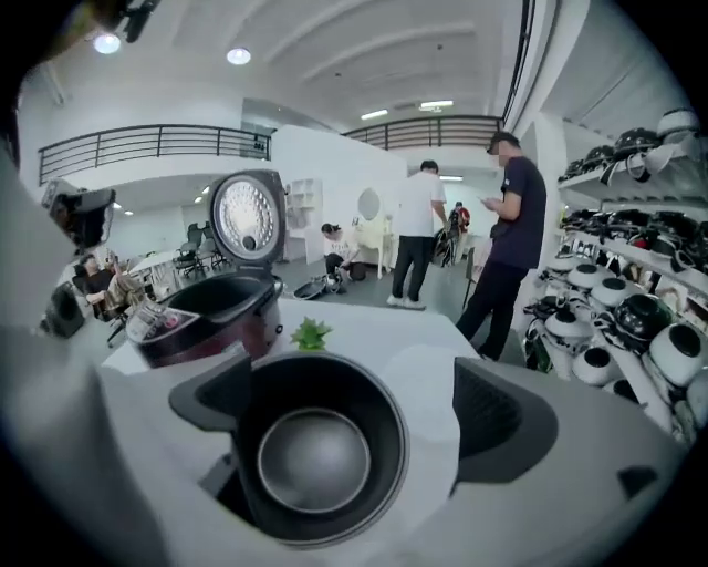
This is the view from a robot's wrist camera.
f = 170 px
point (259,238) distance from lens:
0.42 m
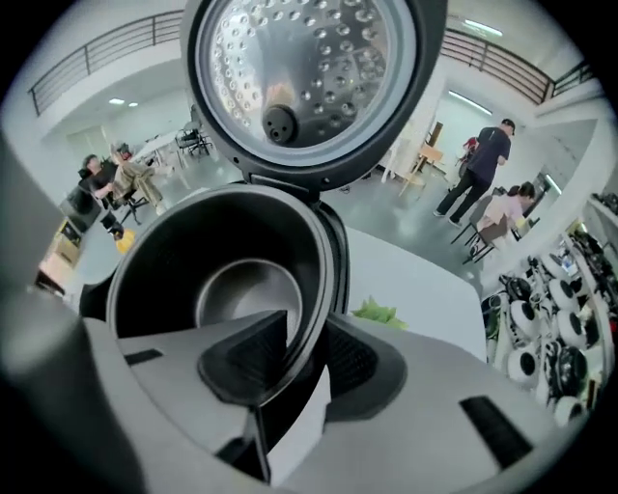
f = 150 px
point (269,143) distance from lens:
0.16 m
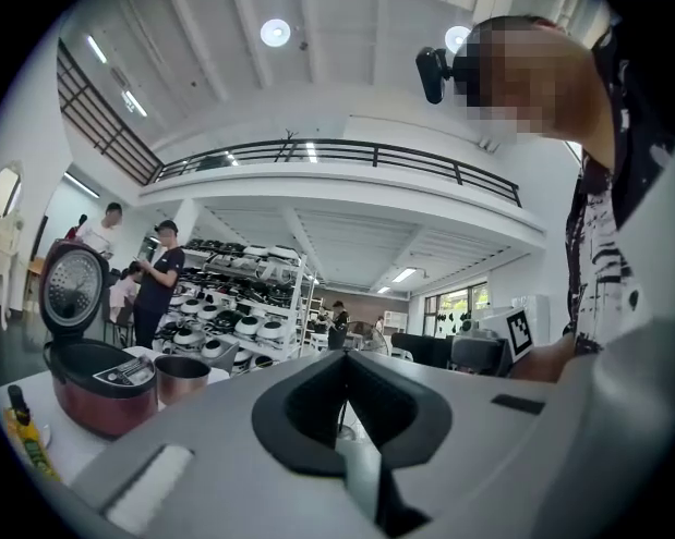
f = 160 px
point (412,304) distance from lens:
6.68 m
